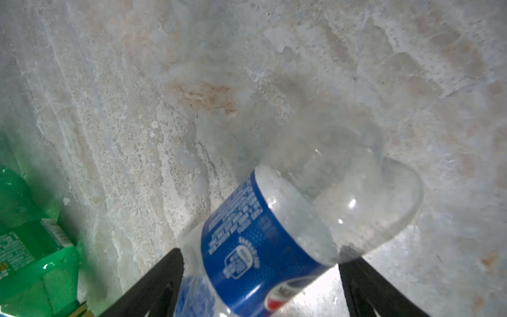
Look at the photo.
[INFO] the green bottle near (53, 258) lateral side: Left
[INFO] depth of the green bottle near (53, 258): 14 centimetres
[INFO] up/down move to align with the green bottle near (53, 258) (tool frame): Down: 4 centimetres
